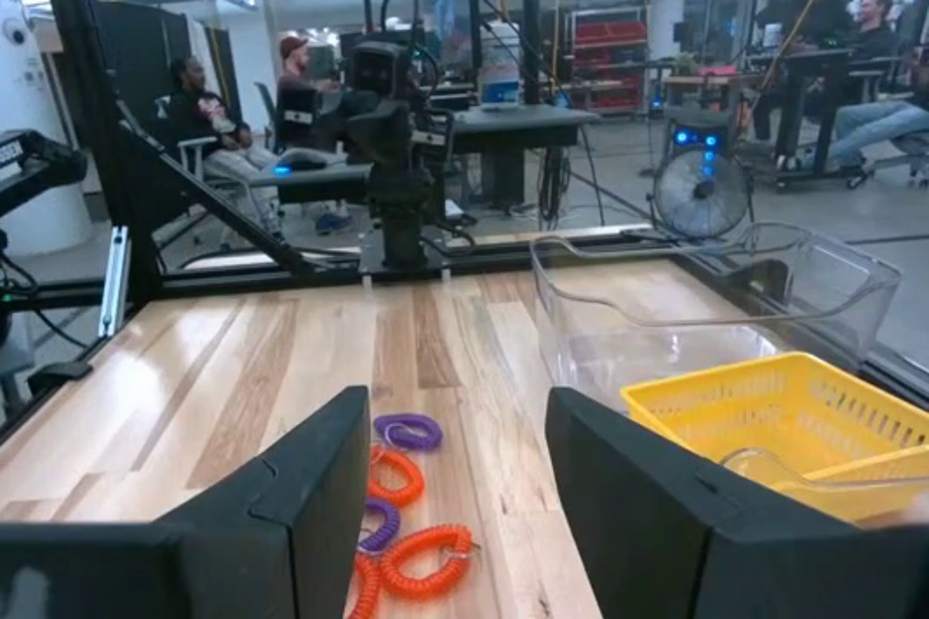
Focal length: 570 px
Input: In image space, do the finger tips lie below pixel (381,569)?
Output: no
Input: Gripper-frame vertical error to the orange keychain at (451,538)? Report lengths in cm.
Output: 19.7 down
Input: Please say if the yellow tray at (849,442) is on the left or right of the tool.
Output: right
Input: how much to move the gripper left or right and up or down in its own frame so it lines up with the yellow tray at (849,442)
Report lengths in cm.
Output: 28.7 to the right; 15.9 down
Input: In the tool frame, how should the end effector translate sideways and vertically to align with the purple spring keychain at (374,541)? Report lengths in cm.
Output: 2.9 to the left; 19.8 down
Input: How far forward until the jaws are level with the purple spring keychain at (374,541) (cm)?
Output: 17.7
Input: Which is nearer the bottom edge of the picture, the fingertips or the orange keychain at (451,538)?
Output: the orange keychain at (451,538)
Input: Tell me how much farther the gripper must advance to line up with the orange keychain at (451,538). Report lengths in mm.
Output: 180
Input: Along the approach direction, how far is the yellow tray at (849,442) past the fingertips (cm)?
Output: 22.5
